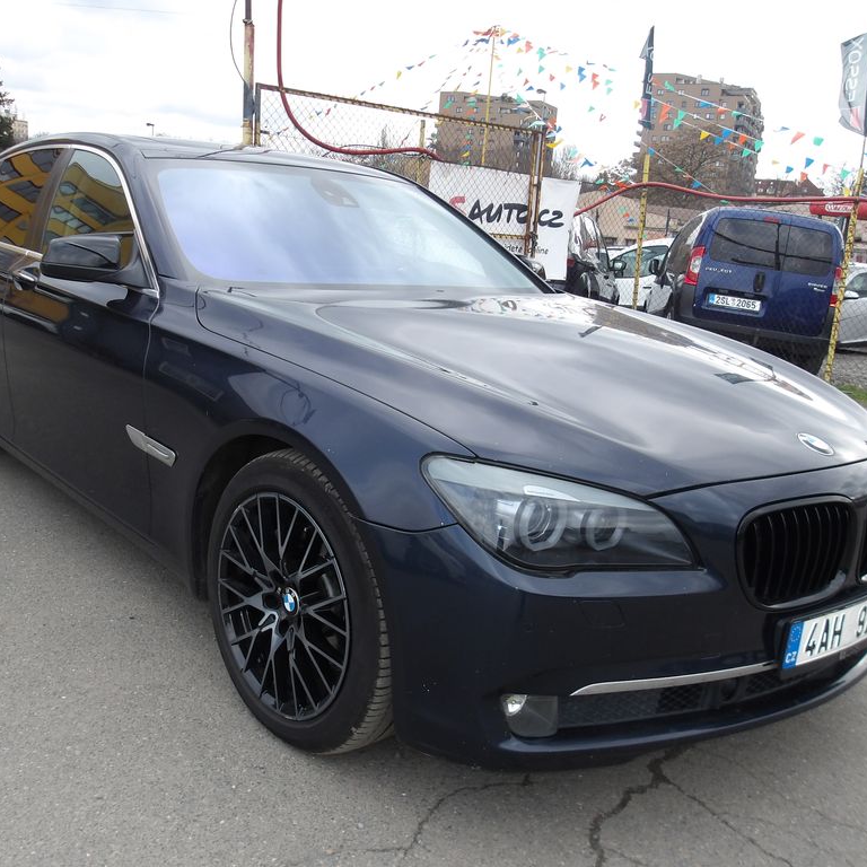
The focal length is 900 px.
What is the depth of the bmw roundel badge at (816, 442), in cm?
199.3
